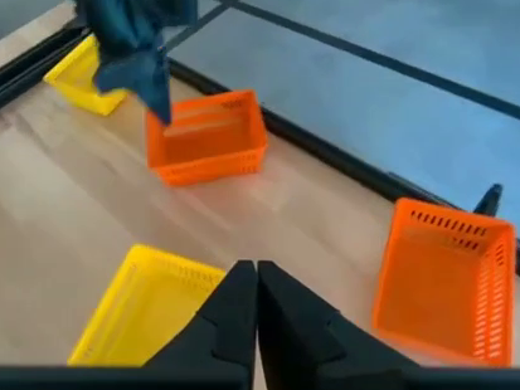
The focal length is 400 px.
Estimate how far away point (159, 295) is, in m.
0.469
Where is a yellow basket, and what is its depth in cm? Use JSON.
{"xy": [71, 74], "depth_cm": 68.0}
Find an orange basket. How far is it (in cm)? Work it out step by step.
Location: (446, 292)
Edge pixels: (436, 357), (468, 212)
Size in pixels = √((468 − 436)² + (357 − 212)²) = 148 px
True size ≈ 15.6 cm
Distance = focal length × true size / size in pixels = 400 × 15.6 / 148 = 42.2 cm
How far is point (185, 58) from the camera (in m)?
1.988
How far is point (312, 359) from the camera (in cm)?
6.4
